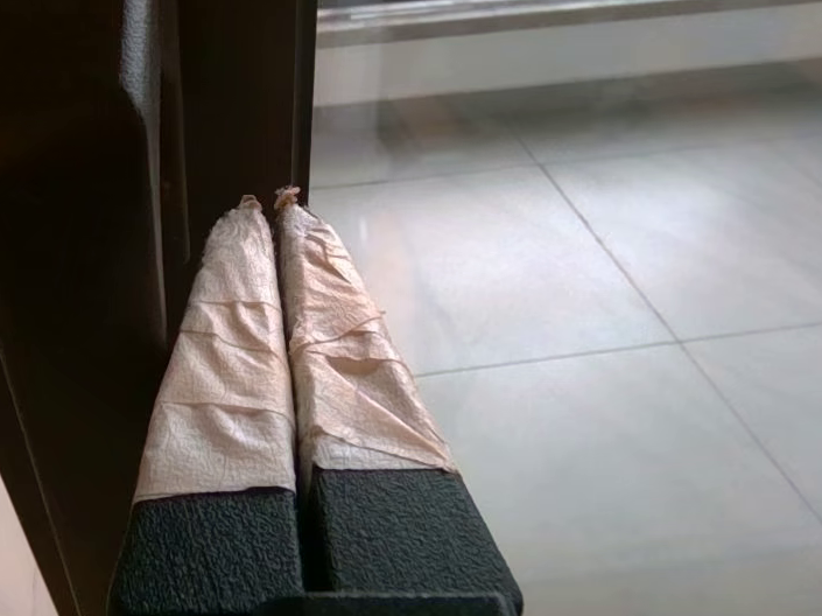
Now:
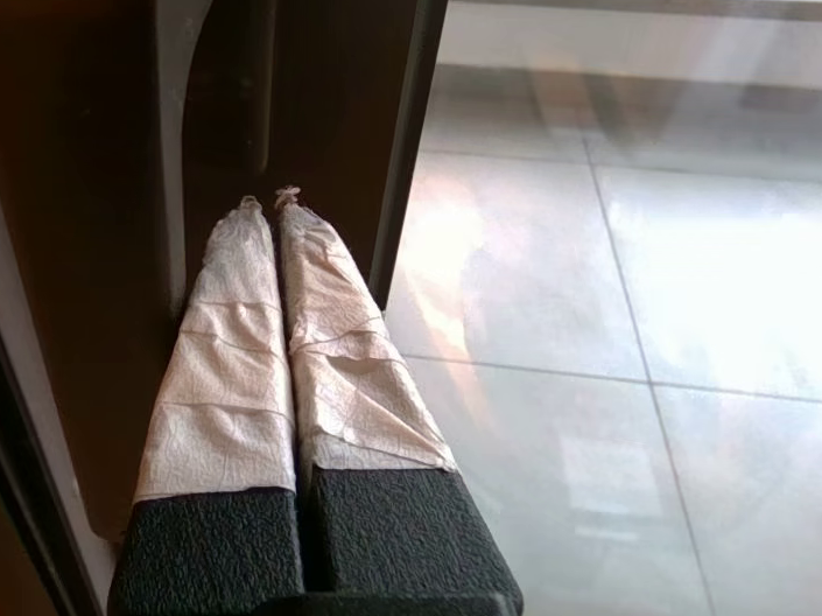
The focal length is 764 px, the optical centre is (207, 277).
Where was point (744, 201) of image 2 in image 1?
[426, 198]
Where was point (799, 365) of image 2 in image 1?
[484, 336]
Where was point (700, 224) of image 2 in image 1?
[392, 226]
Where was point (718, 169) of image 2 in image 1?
[401, 174]
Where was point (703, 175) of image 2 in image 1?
[389, 182]
